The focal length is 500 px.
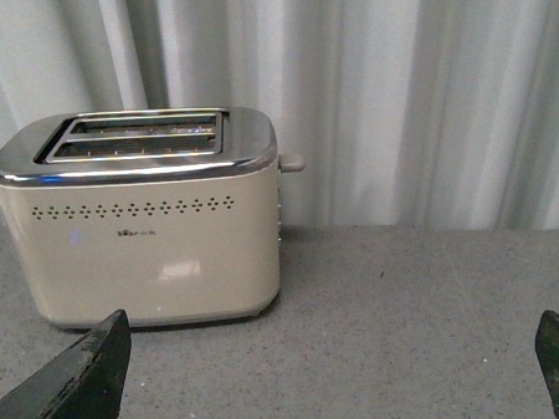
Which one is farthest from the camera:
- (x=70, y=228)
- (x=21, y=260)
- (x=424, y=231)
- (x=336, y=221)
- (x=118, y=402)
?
(x=336, y=221)

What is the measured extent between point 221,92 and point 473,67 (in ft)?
1.016

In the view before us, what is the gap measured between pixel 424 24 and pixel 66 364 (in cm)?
55.8

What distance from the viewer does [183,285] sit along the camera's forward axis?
46.4cm

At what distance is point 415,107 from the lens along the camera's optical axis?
1.960ft

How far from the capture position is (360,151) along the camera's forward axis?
64.6cm

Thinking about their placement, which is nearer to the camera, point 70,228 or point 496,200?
point 70,228

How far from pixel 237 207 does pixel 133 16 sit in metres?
0.301

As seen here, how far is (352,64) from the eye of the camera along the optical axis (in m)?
0.601

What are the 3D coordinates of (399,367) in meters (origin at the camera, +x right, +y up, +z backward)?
(0.110, -0.145, -0.453)

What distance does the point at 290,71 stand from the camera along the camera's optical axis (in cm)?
57.7

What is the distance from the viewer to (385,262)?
1.952 feet

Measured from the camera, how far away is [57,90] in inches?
23.13

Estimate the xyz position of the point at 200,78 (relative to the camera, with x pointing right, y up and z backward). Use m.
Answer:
(-0.095, 0.158, -0.599)

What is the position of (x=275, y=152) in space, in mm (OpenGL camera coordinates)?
(-4, 51, -440)

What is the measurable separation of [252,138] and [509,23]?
32.5 centimetres

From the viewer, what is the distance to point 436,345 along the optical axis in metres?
0.476

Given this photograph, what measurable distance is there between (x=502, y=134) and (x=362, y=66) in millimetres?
190

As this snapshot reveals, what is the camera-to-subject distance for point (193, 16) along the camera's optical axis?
55.9cm

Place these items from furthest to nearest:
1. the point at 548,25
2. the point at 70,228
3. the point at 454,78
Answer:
the point at 454,78, the point at 548,25, the point at 70,228

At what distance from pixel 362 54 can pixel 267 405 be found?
1.330ft

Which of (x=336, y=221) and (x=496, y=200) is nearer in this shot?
(x=496, y=200)

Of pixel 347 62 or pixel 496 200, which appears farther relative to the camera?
pixel 496 200
